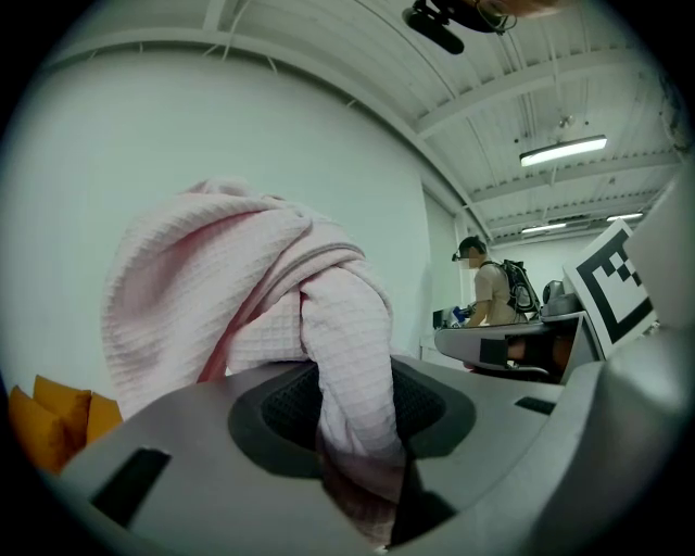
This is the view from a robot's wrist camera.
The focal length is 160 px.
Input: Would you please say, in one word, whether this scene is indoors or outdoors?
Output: Indoors
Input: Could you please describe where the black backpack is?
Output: The black backpack is on the back of the person wearing a cap.
Input: From where this photo was taken, how far away is the cloth at (x=238, y=292) (metres)?
Output: about 0.08 m
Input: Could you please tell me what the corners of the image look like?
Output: The corners are dark because of the round, fisheye-style view.
Input: What depth would a depth sensor at the camera report for the spot at (x=469, y=217) (metres)?
Output: about 2.67 m
